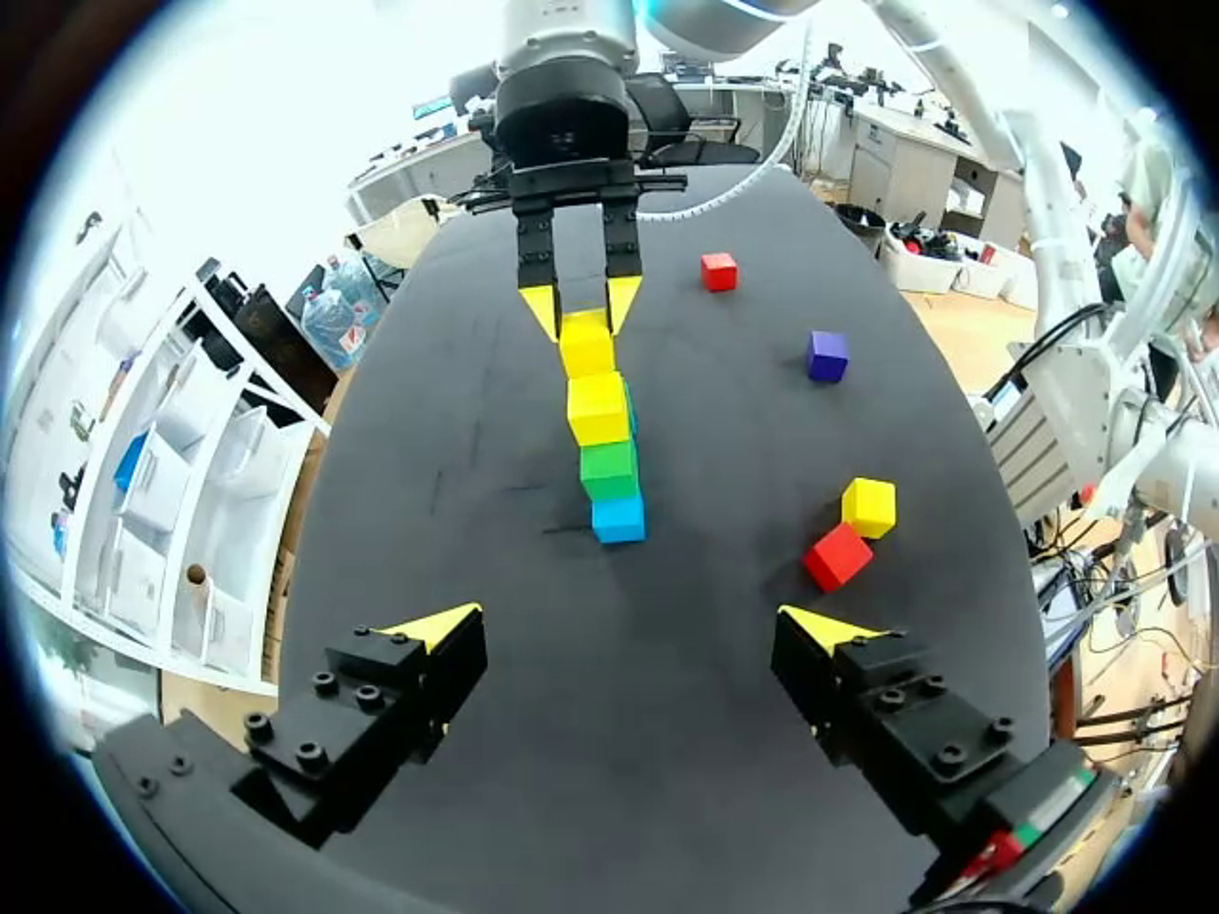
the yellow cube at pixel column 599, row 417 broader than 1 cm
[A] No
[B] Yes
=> [B]
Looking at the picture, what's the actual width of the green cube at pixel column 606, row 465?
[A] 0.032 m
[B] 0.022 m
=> [A]
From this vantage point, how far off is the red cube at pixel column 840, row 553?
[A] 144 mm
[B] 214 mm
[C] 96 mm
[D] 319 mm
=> [B]
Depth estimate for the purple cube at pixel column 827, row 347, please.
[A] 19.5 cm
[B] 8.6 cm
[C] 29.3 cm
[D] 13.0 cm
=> [C]
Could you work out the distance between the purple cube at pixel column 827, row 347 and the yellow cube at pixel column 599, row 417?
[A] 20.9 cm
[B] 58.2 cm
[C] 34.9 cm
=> [A]
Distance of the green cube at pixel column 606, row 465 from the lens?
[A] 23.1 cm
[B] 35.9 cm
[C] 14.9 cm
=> [A]
